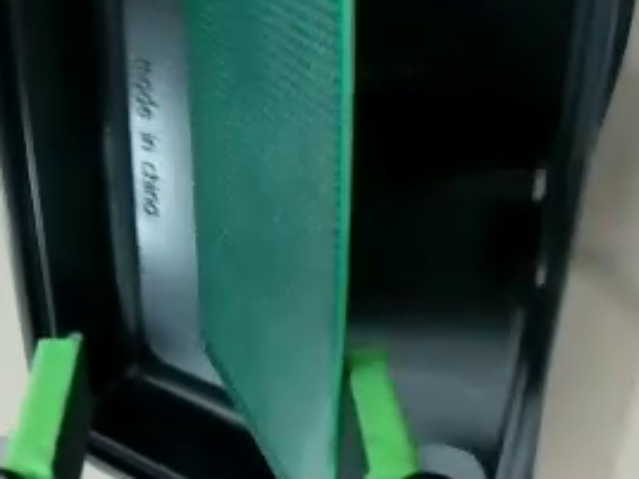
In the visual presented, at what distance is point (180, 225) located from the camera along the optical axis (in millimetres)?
220

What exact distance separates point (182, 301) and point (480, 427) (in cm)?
8.7

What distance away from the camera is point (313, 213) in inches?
5.78

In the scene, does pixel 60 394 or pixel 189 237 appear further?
pixel 189 237

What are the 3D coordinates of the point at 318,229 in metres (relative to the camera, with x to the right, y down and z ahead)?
(0.000, -0.002, 0.147)

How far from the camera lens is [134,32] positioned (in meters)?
0.199

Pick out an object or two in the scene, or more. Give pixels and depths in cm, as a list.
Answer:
- green BCB (275,251): 16.7 cm

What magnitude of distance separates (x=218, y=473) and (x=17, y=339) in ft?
0.356

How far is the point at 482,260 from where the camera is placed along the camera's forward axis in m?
0.177

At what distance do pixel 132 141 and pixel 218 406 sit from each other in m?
0.079

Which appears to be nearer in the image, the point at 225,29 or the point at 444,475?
the point at 444,475

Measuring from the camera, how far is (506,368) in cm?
18.6

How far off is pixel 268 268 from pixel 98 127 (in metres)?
0.069

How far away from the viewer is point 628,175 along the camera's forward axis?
0.505 ft

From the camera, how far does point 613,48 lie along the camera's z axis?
0.386ft

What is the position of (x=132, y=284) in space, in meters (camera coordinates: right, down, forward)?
(-0.052, 0.013, 0.236)

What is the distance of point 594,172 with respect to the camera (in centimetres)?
15.7

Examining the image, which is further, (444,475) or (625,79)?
(625,79)
